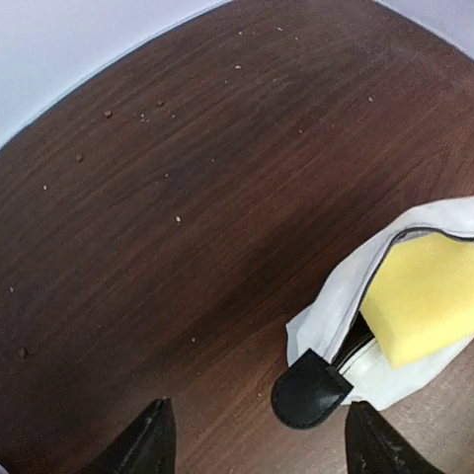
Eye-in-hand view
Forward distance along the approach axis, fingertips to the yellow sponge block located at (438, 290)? Something like 8.0 centimetres.
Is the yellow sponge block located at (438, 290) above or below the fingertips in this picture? In the picture, the yellow sponge block located at (438, 290) is above the fingertips.
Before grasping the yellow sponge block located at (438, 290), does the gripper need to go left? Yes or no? no
